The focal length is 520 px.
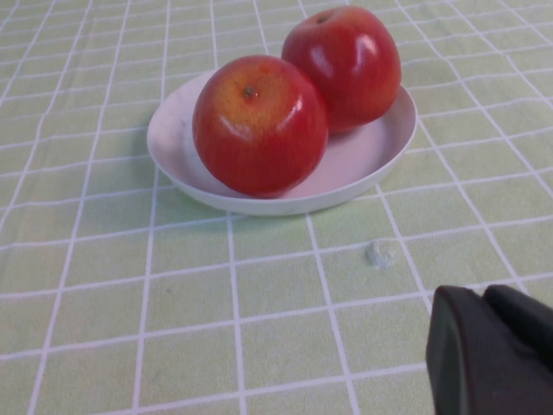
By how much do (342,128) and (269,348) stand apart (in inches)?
6.30

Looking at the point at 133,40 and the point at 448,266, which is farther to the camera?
the point at 133,40

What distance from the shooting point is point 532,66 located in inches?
16.49

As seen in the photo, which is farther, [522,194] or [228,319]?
[522,194]

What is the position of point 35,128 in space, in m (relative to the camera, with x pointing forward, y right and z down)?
(0.426, -0.192, -0.070)

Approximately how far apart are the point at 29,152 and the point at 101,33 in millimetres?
215

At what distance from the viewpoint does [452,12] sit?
1.662ft

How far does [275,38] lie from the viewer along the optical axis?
0.507 metres

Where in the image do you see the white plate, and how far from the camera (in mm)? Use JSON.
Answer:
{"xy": [363, 160], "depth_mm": 347}

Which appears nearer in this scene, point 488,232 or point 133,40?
point 488,232

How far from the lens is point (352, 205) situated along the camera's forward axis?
0.321m

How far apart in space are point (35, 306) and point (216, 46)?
315mm

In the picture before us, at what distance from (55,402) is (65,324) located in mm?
44

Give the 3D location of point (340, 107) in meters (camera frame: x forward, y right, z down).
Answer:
(0.327, 0.042, -0.067)

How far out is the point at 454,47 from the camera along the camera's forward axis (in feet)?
1.491

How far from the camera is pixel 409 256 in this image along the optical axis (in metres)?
0.286

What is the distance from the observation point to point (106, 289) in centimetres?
29.1

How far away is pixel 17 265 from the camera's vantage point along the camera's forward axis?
312mm
